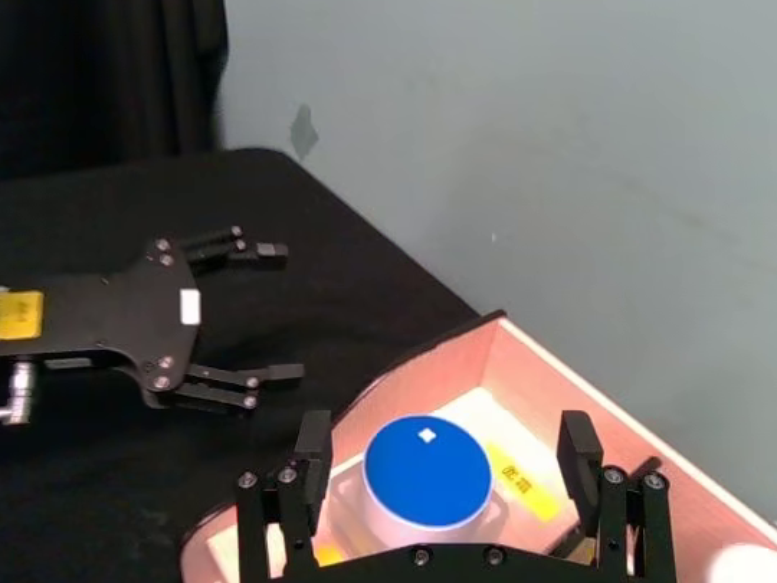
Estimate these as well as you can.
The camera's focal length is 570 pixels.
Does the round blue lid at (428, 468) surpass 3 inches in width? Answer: No.
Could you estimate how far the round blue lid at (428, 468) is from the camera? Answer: 9.0 inches.
